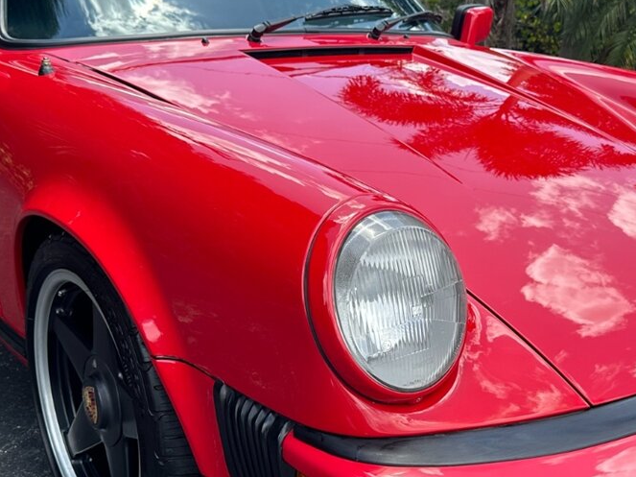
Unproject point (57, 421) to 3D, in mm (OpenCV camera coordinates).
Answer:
(-588, 416, 1994)

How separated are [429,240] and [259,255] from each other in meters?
0.25

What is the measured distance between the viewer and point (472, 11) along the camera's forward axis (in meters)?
2.95

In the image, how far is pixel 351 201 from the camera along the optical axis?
1253 mm

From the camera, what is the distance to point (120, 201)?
1.59 metres

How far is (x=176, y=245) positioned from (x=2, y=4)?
1.23 metres

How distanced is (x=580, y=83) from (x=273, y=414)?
158 cm

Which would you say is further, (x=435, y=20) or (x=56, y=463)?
(x=435, y=20)

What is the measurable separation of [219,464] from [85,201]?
592 millimetres

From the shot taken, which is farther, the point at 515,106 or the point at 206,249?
the point at 515,106

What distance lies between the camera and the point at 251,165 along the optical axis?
141 centimetres

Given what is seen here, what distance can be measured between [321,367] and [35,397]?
1.07 metres

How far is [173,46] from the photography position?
2189 mm

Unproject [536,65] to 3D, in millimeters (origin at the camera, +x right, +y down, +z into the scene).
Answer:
(648, -512, 2506)

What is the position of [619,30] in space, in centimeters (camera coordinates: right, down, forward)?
(272, -188, 760)

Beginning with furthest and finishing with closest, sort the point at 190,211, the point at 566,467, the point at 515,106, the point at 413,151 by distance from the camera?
the point at 515,106 > the point at 413,151 > the point at 190,211 > the point at 566,467

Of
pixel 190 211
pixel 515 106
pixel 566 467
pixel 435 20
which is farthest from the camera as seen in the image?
pixel 435 20

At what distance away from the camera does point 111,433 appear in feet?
5.65

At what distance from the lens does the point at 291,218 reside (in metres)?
1.27

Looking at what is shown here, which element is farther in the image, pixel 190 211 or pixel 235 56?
pixel 235 56

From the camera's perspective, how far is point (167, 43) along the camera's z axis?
2.21 meters

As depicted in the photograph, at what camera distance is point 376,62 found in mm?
2234

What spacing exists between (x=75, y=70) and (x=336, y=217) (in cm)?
101
